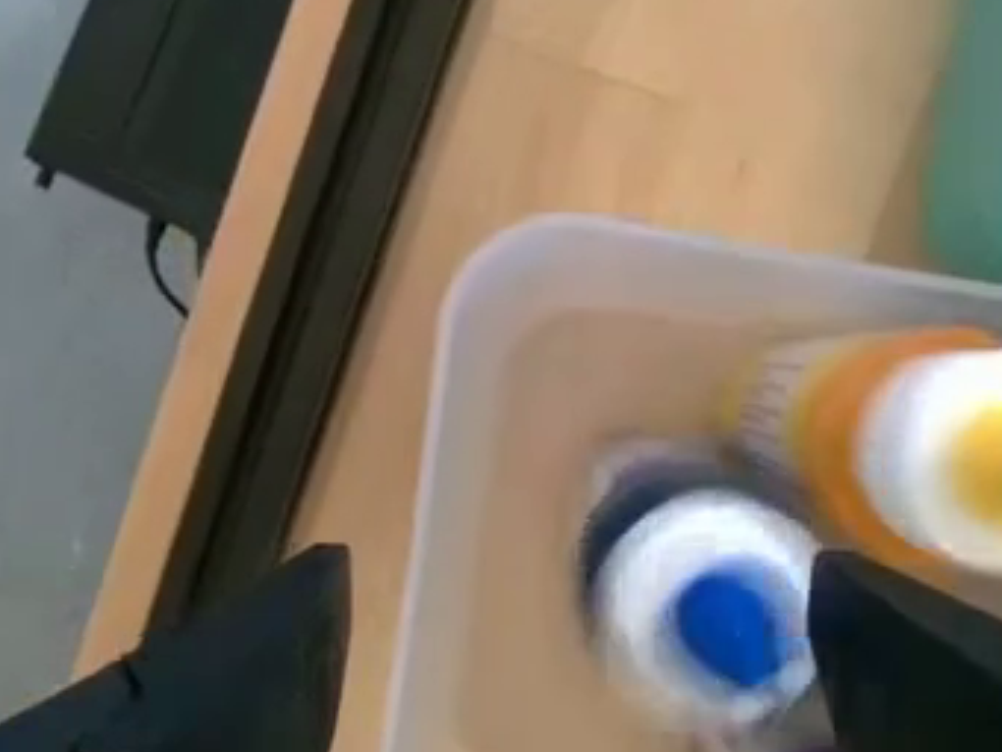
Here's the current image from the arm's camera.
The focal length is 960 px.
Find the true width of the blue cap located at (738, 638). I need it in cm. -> 1.3 cm
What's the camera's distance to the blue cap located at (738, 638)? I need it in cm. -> 11.0 cm
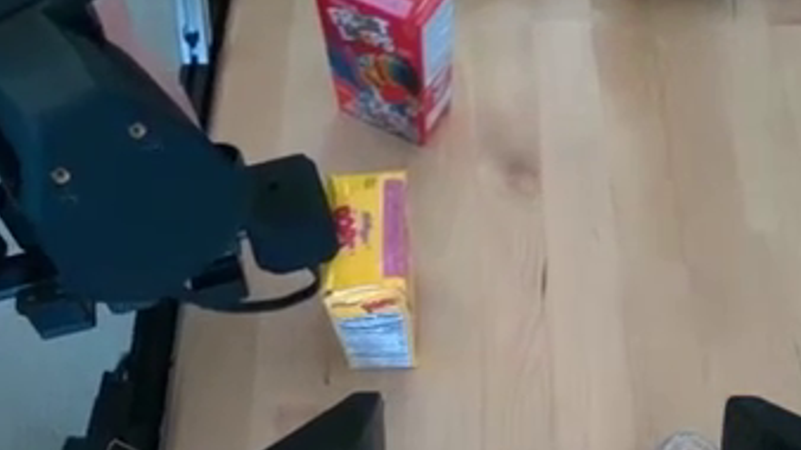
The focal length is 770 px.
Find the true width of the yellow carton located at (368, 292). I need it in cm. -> 4.1 cm
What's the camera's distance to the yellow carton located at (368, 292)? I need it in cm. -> 37.4 cm
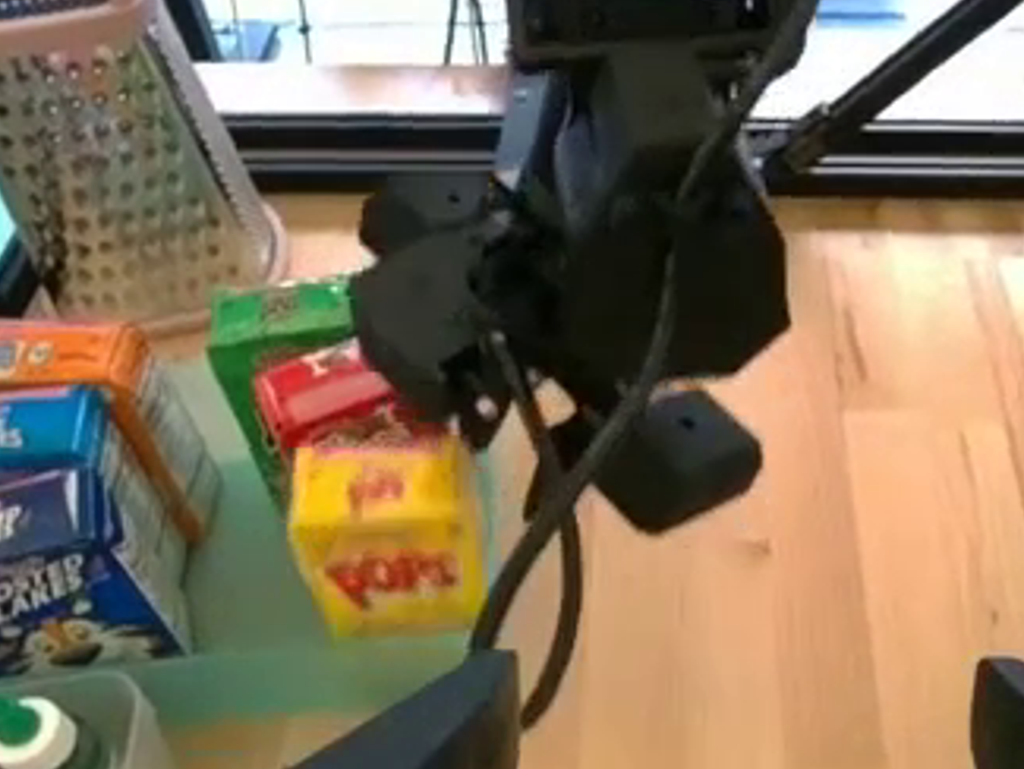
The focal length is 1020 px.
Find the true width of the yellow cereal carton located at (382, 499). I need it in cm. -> 7.6 cm
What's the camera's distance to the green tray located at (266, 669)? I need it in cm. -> 44.9 cm
